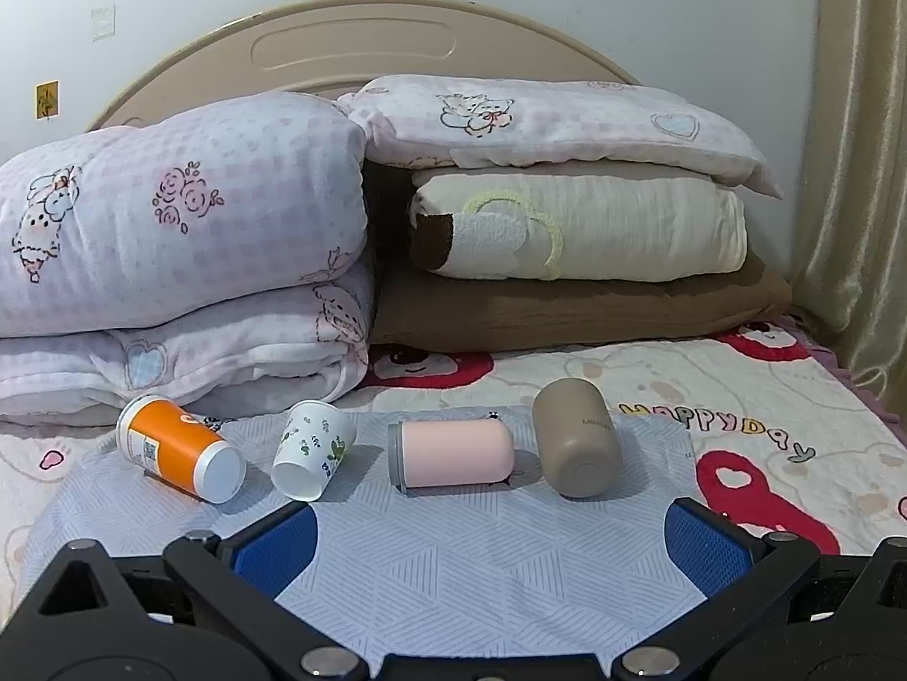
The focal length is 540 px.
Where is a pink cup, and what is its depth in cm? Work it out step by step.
Location: (452, 454)
Endpoints: (388, 458), (515, 451)
Apparent size = sqrt((515 - 388)^2 + (458 - 451)^2) = 127 px
Actual size ≈ 11.5 cm
Depth = focal length * actual size / apparent size = 540 * 11.5 / 127 = 48.9 cm
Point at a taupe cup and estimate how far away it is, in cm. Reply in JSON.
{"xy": [576, 449], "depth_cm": 46.3}
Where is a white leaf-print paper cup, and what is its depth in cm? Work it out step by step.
Location: (312, 449)
Endpoints: (279, 441), (341, 461)
Apparent size = sqrt((341 - 279)^2 + (461 - 441)^2) = 65 px
Actual size ≈ 6.1 cm
Depth = focal length * actual size / apparent size = 540 * 6.1 / 65 = 50.7 cm
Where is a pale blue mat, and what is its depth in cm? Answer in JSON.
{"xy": [489, 577], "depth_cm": 41.6}
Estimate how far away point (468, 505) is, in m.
0.484
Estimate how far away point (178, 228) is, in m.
0.485
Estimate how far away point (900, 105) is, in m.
0.771
